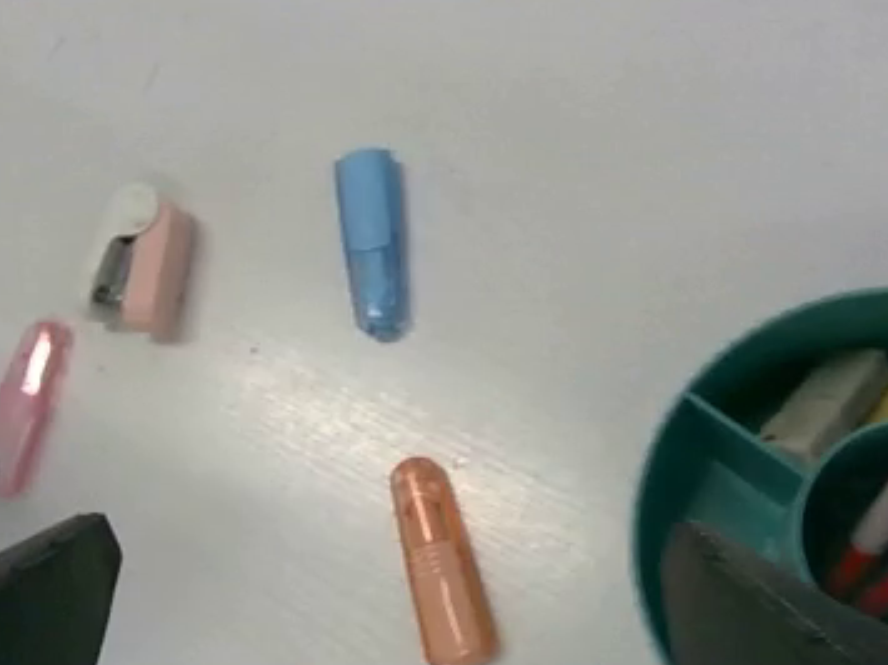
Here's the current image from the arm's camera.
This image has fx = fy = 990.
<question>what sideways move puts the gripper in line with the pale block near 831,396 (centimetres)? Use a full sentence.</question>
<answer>Relative to the jaws, the side-to-side position of the pale block near 831,396 is 13.5cm to the right.</answer>
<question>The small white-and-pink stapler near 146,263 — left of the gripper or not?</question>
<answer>yes</answer>
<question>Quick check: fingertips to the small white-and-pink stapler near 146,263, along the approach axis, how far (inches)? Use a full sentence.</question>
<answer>The gripper's remaining advance to be level with the small white-and-pink stapler near 146,263 is 9.8in.</answer>
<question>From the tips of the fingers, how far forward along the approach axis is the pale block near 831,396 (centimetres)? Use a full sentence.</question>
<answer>In the gripper's forward direction, the gap from the tips to the pale block near 831,396 measures 12.4cm.</answer>
